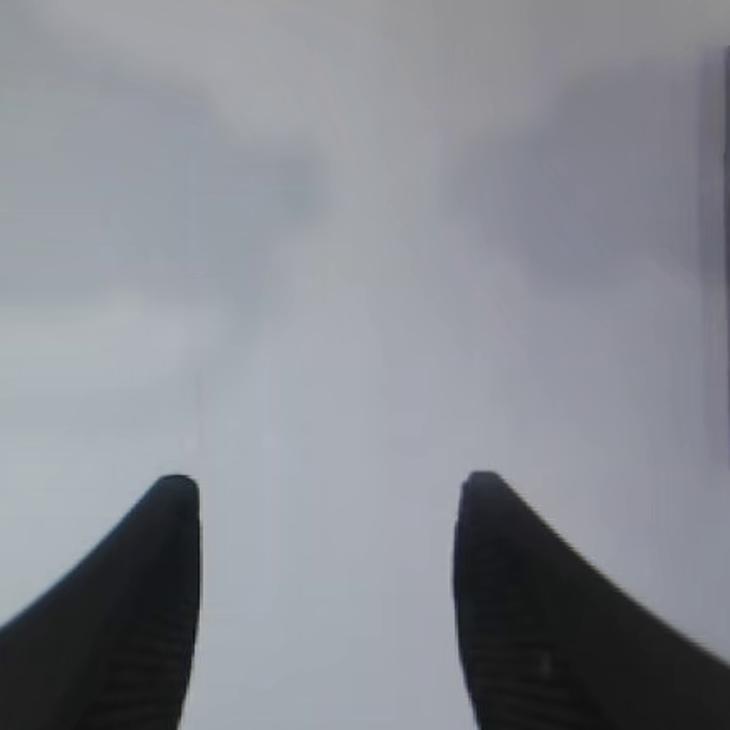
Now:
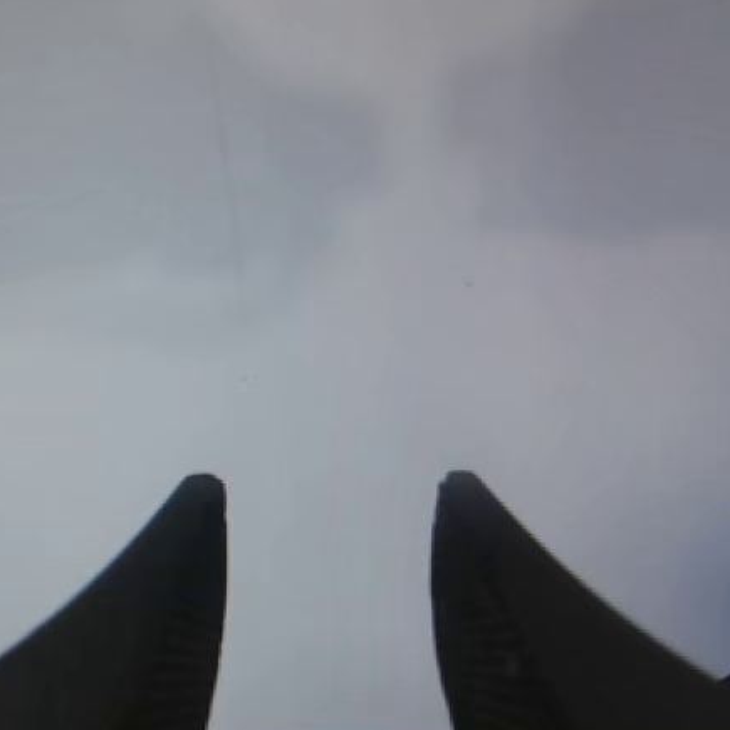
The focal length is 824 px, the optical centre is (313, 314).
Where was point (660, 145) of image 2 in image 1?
[569, 329]
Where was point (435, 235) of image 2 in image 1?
[381, 399]
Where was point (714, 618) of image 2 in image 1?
out of view
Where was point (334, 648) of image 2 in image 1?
out of view
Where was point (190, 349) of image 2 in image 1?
hidden
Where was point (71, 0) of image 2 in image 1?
[78, 198]
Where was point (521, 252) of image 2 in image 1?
[454, 416]
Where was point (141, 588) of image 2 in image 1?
on the gripper
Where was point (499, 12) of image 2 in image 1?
[434, 219]
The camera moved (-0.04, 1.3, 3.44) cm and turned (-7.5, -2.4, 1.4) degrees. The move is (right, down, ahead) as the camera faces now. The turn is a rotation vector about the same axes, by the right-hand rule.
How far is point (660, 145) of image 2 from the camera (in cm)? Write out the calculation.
Same point in image 1: (569, 329)
Lens distortion: small
Without the rotation = (569, 329) rotated by (7.5, 2.4, -1.4) degrees = (608, 213)
Shift in y = 213 - 145 = 68 px
Pixels from centre = 213 - 314 = -101 px
Depth = (focal length * move down - pixels from centre * move ahead) / shift = (824 * 1.3 - (-101) * 3.44) / 68 = (1071.2 - (-347.44)) / 68 = 1418.64 / 68 = 20.9 cm
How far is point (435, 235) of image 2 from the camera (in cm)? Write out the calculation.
Same point in image 1: (381, 399)
Lens distortion: small
Without the rotation = (381, 399) rotated by (7.5, 2.4, -1.4) degrees = (416, 289)
Shift in y = 289 - 235 = 54 px
Pixels from centre = 289 - 314 = -25 px
Depth = (focal length * move down - pixels from centre * move ahead) / shift = (824 * 1.3 - (-25) * 3.44) / 54 = (1071.2 - (-86)) / 54 = 1157.2 / 54 = 21.4 cm
